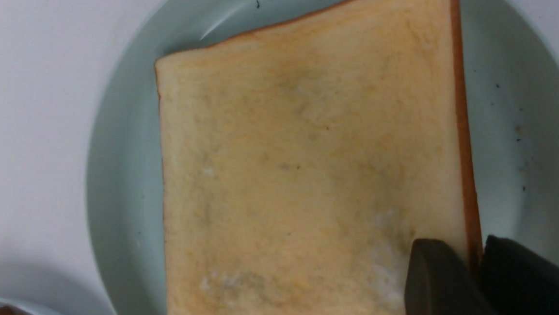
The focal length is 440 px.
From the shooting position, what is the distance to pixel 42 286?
0.230 m

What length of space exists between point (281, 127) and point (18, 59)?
17.3 centimetres

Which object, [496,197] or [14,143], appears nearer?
[496,197]

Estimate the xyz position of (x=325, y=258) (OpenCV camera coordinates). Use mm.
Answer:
(14, 31, 132)

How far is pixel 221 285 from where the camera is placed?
14.6 centimetres

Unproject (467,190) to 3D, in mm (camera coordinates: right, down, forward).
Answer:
(50, 9, 116)

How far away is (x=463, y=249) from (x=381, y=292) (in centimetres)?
2.6

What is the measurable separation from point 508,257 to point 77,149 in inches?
7.84

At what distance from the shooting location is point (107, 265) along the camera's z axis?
0.193m

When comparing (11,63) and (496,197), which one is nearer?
(496,197)

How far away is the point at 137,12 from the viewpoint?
0.699 feet

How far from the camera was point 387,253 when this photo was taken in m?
0.124

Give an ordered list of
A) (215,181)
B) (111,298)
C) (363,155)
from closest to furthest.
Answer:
(363,155)
(215,181)
(111,298)

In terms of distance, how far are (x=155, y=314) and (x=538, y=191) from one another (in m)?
0.161

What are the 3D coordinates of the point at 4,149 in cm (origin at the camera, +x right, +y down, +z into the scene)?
(-14.7, -0.4, 24.0)

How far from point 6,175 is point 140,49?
0.113 metres

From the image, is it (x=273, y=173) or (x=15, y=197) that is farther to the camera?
(x=15, y=197)

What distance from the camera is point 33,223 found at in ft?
0.763

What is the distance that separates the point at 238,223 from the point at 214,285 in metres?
0.023

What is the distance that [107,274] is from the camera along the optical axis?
0.192 metres

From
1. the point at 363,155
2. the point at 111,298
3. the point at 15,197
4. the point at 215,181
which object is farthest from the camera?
the point at 15,197

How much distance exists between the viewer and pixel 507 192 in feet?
0.507

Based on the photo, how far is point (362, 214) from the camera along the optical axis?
0.421 feet
